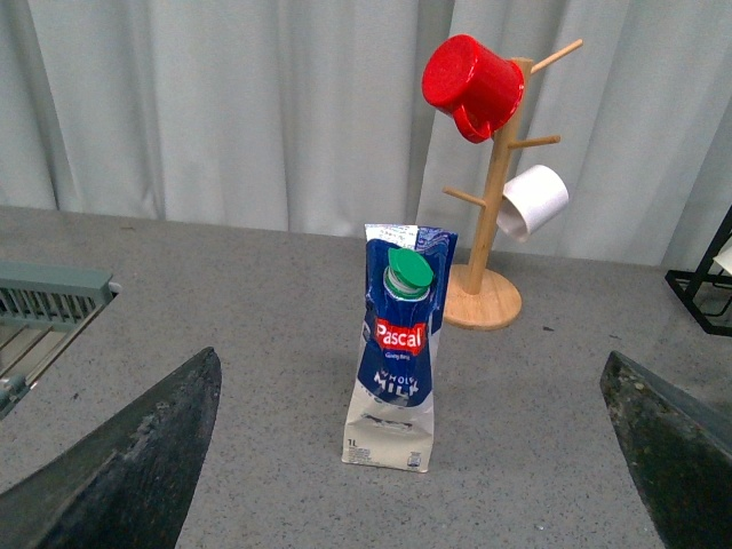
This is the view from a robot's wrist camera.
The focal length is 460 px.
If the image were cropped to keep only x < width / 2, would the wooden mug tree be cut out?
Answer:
yes
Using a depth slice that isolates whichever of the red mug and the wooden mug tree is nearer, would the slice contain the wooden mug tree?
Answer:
no
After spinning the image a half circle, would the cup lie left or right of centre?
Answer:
left
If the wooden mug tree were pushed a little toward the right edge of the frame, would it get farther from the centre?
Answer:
yes
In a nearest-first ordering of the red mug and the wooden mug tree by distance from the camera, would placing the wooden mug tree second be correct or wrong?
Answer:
correct
